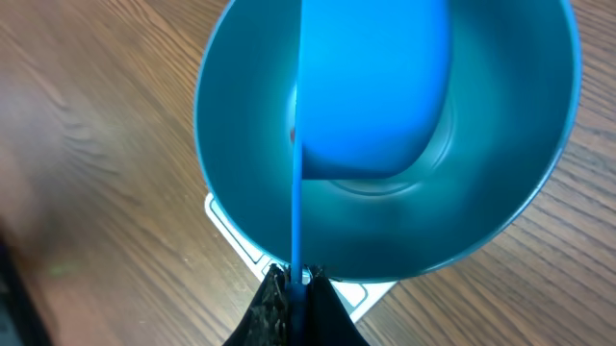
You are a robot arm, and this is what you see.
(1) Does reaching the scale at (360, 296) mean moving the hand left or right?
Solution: right
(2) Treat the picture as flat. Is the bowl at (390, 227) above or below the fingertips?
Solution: above
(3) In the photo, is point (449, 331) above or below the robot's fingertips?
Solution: below
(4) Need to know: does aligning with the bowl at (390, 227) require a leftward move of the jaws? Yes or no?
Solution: no
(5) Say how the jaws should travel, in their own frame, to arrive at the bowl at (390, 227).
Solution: 4.7 cm right; 2.9 cm down; 7.4 cm forward
